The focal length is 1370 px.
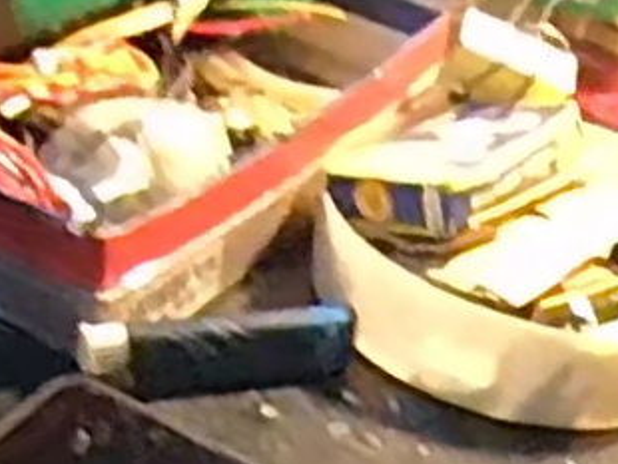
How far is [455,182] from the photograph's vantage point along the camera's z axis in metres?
0.406

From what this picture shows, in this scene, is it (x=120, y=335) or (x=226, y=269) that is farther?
(x=226, y=269)

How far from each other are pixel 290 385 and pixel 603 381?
0.091 meters

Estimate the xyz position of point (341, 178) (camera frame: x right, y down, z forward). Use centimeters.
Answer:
(1.0, -1.7, 43.2)

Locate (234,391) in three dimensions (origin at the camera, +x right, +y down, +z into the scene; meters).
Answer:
(-0.022, 0.047, 0.406)

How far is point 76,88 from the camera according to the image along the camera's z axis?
1.392 ft

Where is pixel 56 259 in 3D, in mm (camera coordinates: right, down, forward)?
(-73, 8, 396)

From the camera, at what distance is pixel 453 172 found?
0.414 meters

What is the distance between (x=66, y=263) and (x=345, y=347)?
0.085 meters

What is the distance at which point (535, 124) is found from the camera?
1.482ft

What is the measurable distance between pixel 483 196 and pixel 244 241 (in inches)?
3.09

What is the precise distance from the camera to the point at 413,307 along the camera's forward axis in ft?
1.309

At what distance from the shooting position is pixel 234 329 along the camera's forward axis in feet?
1.304

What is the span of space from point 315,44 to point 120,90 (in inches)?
5.54

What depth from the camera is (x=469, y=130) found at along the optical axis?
45.8 cm

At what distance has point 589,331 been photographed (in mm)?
392

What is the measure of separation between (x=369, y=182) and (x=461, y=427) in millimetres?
79

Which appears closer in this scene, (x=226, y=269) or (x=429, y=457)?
(x=429, y=457)

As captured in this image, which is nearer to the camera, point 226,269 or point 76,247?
point 76,247

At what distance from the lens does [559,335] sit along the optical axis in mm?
390

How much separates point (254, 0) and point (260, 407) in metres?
0.151
